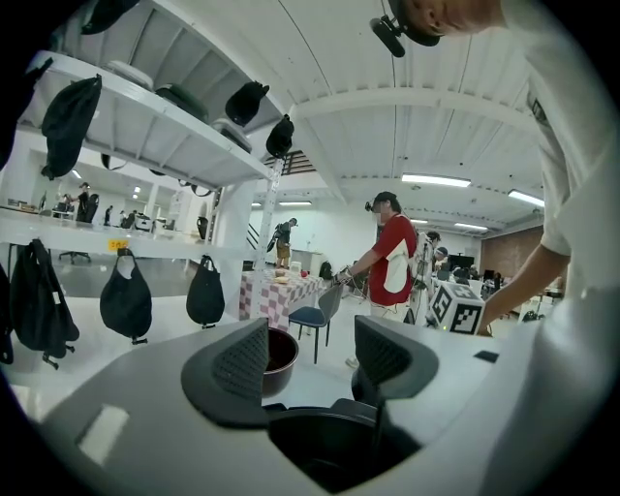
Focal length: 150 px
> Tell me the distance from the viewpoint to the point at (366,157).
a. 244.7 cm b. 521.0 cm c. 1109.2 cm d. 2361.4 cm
a
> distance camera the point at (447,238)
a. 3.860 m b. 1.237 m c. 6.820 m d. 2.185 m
a
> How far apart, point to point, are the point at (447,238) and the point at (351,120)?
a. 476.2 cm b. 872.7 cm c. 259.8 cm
a
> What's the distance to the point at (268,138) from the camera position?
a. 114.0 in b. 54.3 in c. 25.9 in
c
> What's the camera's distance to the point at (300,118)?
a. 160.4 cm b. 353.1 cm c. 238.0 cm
a
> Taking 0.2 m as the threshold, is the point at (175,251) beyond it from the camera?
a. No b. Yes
b
